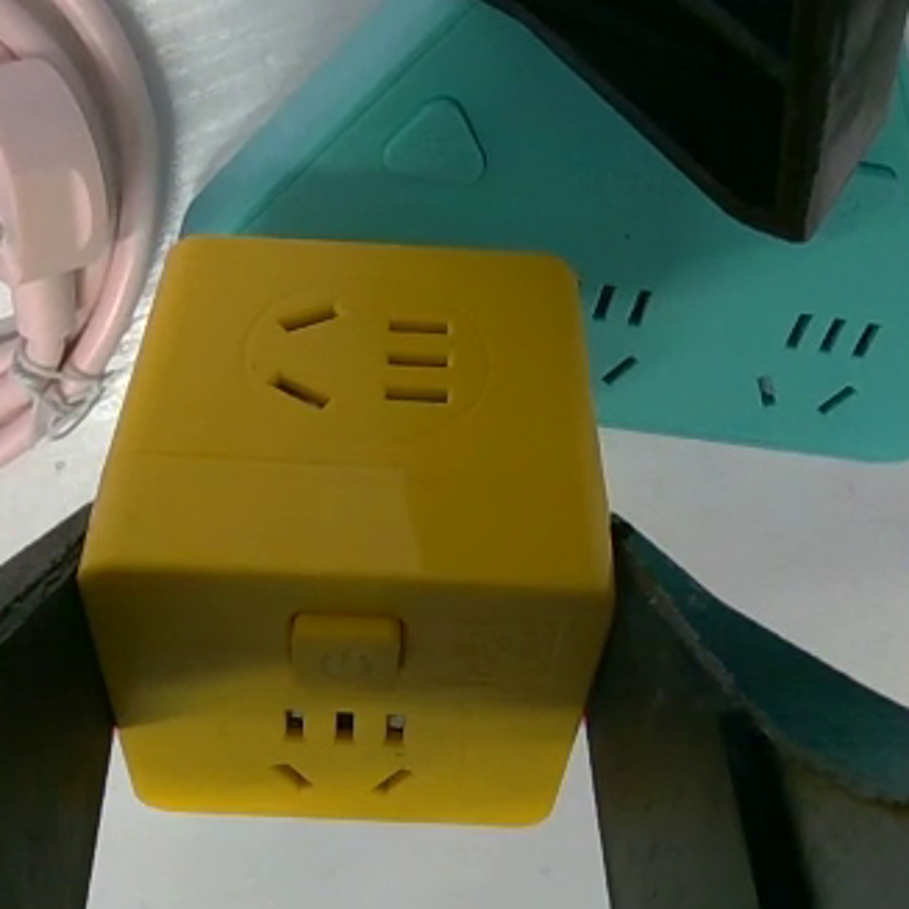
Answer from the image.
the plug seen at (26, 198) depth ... 17 cm
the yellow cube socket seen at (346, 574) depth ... 12 cm
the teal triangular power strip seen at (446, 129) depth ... 16 cm
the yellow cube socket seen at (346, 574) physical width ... 6 cm
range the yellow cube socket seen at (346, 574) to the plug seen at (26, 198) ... 9 cm
